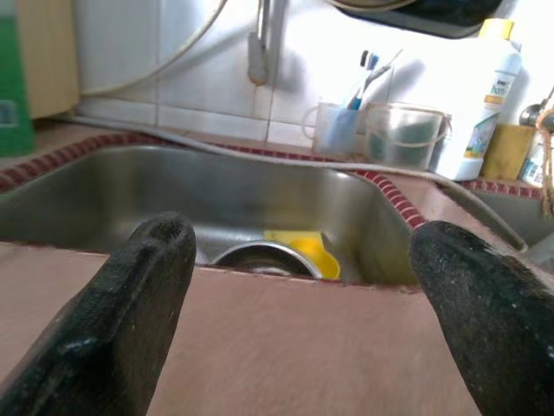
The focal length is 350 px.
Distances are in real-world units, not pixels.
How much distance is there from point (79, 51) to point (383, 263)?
1.810ft

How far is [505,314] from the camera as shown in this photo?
0.216 ft

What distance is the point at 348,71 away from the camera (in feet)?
1.848

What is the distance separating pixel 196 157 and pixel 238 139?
97 millimetres

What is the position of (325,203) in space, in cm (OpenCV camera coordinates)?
(7.0, -0.6, 54.7)

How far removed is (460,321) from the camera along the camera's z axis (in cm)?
7.8

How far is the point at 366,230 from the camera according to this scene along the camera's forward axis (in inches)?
19.32

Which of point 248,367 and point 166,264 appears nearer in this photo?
point 166,264

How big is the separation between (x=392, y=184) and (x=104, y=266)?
1.453 ft

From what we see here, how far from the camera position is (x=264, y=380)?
15.3 cm

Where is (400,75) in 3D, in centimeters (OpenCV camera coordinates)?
(19.5, -21.3, 56.7)

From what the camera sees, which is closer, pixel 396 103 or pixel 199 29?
pixel 199 29

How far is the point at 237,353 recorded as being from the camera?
16.4cm

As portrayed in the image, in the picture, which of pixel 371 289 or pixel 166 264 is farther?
pixel 371 289

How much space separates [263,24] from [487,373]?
1.761ft

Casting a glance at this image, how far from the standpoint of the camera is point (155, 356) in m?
0.075

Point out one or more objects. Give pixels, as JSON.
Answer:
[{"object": "clear tub", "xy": [405, 133]}]

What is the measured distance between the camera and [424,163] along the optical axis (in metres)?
0.511
